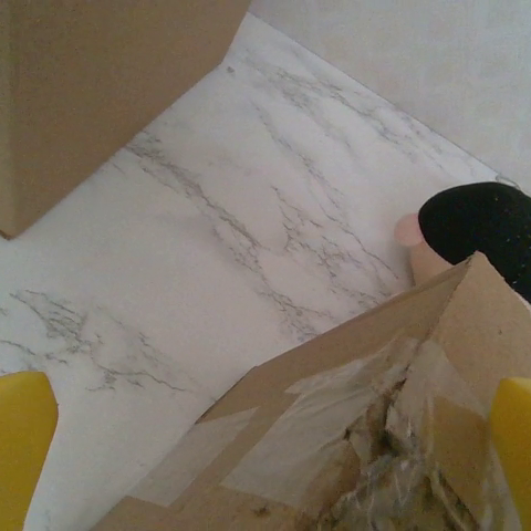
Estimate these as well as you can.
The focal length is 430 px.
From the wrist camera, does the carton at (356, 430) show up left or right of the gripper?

Should be right.

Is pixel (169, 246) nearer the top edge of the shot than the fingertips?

Yes.

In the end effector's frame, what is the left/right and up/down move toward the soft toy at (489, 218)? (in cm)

Shift 14.4cm to the right and 4.4cm down.

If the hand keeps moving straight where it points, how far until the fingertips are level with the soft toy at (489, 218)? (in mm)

202mm.

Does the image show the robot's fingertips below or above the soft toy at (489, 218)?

The robot's fingertips appear below the soft toy at (489, 218) in the image.

